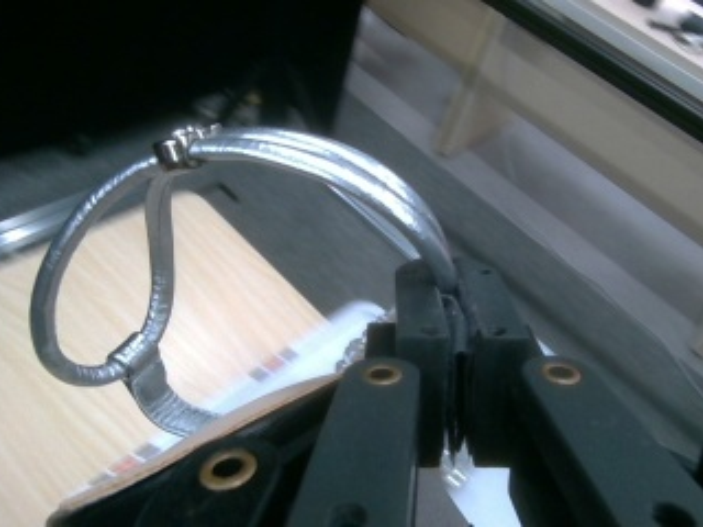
- Need the farther of the surface at (211, 242) and the surface at (572, 187) from the camera.
a. the surface at (211, 242) b. the surface at (572, 187)
- b. the surface at (572, 187)
- What's the z-distance of the surface at (682, 40) from the camera?
a. 45.1 inches b. 26.0 inches
- a. 45.1 inches
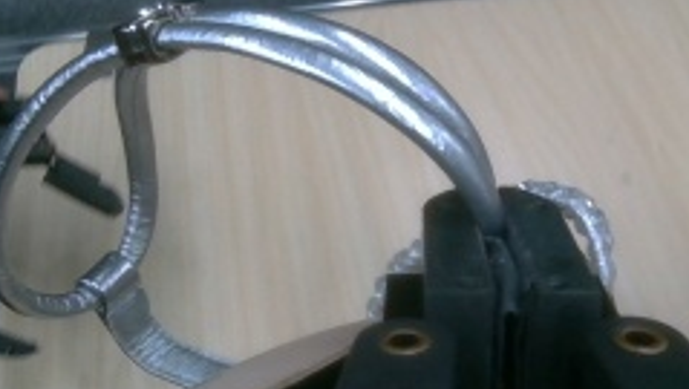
- Need the farther of the surface at (12, 211) and the surface at (673, 352) from the camera.
a. the surface at (12, 211) b. the surface at (673, 352)
- a. the surface at (12, 211)
- What's the z-distance of the surface at (99, 162) from the camera?
a. 2.0 inches b. 8.2 inches c. 16.6 inches d. 4.0 inches
- c. 16.6 inches
